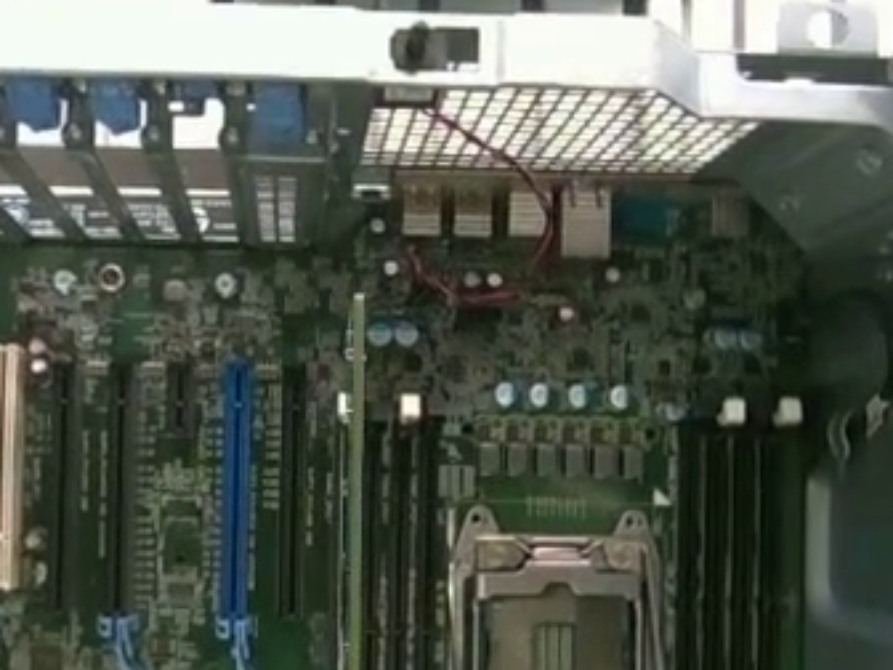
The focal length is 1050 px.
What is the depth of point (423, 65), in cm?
23.1
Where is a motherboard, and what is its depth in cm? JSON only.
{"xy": [402, 519], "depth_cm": 37.7}
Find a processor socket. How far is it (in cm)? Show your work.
Location: (556, 658)
Edge pixels: (450, 650), (663, 650)
Span in pixels = 663 - 450 = 213 px
Actual span ≈ 7.7 cm
Depth = focal length × actual span / span in pixels = 1050 × 7.7 / 213 = 38.0 cm
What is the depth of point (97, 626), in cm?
37.7
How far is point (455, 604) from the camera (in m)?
0.375
